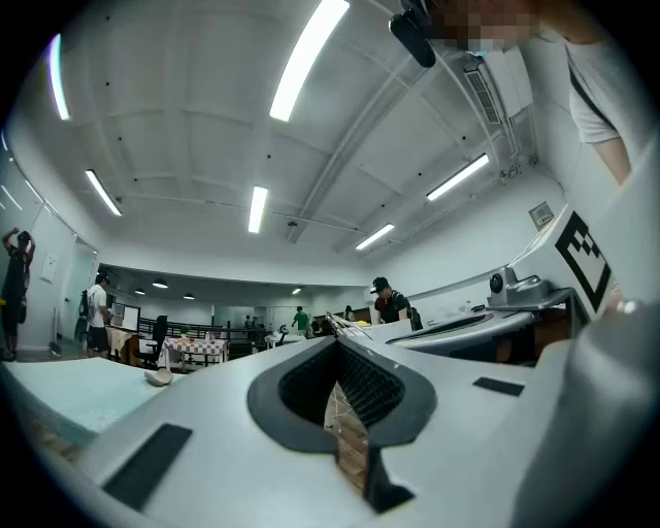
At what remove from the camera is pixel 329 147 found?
2.091 meters

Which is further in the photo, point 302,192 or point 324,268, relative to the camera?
point 324,268

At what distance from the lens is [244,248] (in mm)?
3666

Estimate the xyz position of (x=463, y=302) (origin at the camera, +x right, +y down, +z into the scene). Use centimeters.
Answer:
(288.5, 90.5, 275.5)

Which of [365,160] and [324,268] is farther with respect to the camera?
[324,268]

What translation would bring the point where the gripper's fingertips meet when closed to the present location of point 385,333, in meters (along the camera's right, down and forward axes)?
(0.438, 0.551, 1.086)

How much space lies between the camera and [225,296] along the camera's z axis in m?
4.660

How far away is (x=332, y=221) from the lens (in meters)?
3.867

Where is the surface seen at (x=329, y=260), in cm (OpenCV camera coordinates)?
(-7.3, -3.6, 484.9)

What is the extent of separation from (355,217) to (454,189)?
92.68 inches

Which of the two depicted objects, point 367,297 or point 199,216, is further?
point 367,297

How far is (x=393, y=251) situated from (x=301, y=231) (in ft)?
9.252

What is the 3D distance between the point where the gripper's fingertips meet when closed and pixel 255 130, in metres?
2.796

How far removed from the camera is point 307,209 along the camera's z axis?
3.410 meters

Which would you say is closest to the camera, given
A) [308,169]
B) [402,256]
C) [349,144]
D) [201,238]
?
[349,144]

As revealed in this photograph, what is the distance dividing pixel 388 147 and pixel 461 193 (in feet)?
6.643

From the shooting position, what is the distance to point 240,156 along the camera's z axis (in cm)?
209.3

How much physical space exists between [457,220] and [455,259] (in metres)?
0.942

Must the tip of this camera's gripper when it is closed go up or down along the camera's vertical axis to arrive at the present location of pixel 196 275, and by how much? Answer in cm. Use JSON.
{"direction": "down", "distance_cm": 27.3}

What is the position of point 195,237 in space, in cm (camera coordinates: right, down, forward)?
(-333.2, -58.3, 306.6)

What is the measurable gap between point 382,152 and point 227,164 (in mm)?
2650

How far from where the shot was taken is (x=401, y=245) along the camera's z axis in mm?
4387

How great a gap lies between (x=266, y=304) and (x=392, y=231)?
4637 millimetres

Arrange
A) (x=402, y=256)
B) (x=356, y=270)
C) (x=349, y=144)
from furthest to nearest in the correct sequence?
1. (x=356, y=270)
2. (x=402, y=256)
3. (x=349, y=144)

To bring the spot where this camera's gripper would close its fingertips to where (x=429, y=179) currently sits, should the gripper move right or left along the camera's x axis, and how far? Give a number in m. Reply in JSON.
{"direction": "right", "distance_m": 1.811}

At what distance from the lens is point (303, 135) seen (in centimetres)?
190.3

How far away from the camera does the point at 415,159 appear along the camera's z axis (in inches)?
87.64
